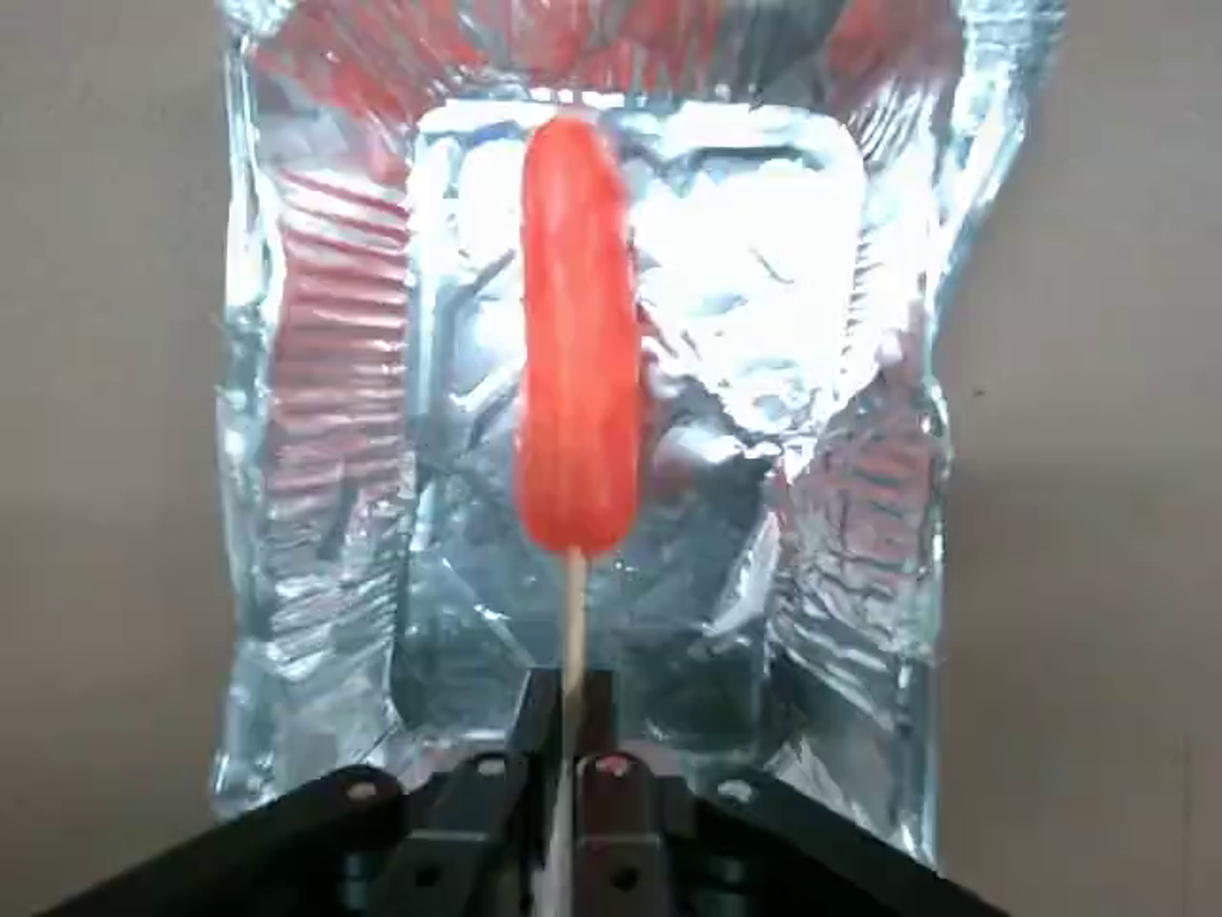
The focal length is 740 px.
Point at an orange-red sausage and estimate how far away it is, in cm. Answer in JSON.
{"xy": [577, 335], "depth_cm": 15.6}
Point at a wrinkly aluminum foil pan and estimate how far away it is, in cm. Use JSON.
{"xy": [327, 480], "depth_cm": 16.4}
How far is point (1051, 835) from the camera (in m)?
0.21
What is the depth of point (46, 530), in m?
0.20
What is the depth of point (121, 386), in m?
0.19
